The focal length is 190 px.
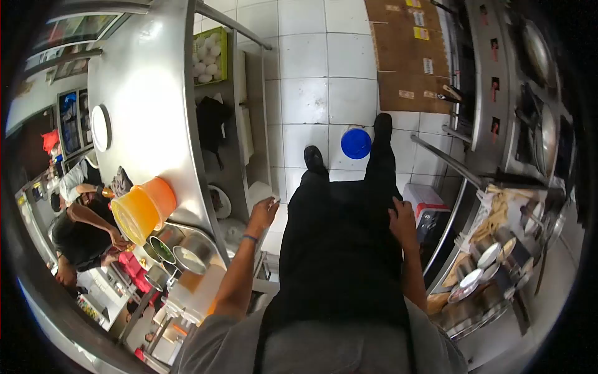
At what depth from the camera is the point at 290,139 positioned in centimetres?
121.8

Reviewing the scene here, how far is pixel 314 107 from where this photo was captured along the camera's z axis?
1.102 m

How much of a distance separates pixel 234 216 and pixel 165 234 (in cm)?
43.0

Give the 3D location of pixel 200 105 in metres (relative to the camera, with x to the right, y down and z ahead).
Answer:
(-0.395, -0.310, 0.681)

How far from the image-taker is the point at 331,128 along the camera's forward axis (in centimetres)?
113.7

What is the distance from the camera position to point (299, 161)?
1.262 metres

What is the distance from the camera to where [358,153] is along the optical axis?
96.1 cm

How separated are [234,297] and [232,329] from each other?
195 millimetres

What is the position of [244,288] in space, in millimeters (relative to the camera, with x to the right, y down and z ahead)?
(-125, 264, 404)

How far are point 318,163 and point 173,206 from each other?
904mm

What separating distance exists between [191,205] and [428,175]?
135.1 centimetres

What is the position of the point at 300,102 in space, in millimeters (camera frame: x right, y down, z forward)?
(25, -475, 1104)

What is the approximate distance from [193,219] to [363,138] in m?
0.854

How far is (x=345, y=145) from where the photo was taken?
963 mm

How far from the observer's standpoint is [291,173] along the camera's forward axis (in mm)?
1316

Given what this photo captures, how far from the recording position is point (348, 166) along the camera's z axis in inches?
47.88

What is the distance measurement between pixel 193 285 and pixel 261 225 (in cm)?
31.7

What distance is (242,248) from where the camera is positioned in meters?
0.472
